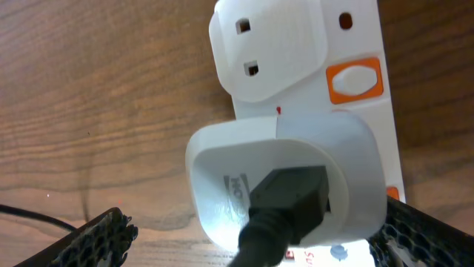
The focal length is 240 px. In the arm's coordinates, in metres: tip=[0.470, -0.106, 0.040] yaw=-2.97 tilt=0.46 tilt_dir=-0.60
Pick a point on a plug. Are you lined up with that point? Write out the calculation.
Plug: at (289, 197)
Spot straight below the gripper: (234, 220)
Gap right in the picture ≈ 0.025 m
Gap up in the picture ≈ 0.026 m
Picture right, in the arm's axes = (cos(yaw), sin(yaw)) = (cos(-2.97), sin(-2.97)) = (-0.985, -0.171)
Picture up, in the arm's axes = (-sin(yaw), cos(yaw)) = (0.171, -0.985)
Move = gap right × picture right + gap up × picture up = 0.025 × (-0.985, -0.171) + 0.026 × (0.171, -0.985) = (-0.020, -0.030) m
New position = tip + move = (0.470, -0.106) + (-0.020, -0.030) = (0.450, -0.136) m
Distance to move = √((-0.020)² + (-0.030)²) = 0.036 m
Lined up (within 0.02 m)? 0.036 ≥ 0.02, so no
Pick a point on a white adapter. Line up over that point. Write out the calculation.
White adapter: at (239, 148)
Spot straight below the gripper: (234, 220)
Gap right in the picture ≈ 0.005 m
Gap up in the picture ≈ 0.031 m
Picture right, in the arm's axes = (cos(yaw), sin(yaw)) = (cos(-2.97), sin(-2.97)) = (-0.985, -0.171)
Picture up, in the arm's axes = (-sin(yaw), cos(yaw)) = (0.171, -0.985)
Move = gap right × picture right + gap up × picture up = 0.005 × (-0.985, -0.171) + 0.031 × (0.171, -0.985) = (0.000, -0.031) m
New position = tip + move = (0.470, -0.106) + (0.000, -0.031) = (0.470, -0.137) m
Distance to move = √(0.000² + (-0.031)²) = 0.031 m
Lined up before the move (within 0.02 m)? 0.031 ≥ 0.02, so no
